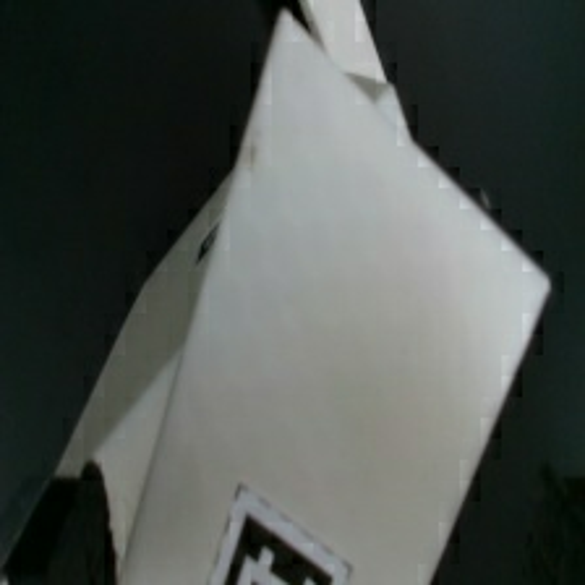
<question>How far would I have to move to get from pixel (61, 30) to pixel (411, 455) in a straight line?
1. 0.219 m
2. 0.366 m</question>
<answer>1</answer>
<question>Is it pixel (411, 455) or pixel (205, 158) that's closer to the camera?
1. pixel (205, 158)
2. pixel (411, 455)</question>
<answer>2</answer>
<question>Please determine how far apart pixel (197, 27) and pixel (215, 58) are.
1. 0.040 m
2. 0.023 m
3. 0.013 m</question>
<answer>3</answer>
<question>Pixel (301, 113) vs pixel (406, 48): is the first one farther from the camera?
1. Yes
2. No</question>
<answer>2</answer>
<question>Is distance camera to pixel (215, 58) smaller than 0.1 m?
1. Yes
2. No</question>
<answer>2</answer>
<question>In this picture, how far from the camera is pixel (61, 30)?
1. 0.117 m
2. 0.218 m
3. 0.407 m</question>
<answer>2</answer>
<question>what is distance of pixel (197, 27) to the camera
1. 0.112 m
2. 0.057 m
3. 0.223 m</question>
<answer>3</answer>
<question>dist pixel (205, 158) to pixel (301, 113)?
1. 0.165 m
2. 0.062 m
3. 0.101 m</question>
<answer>1</answer>
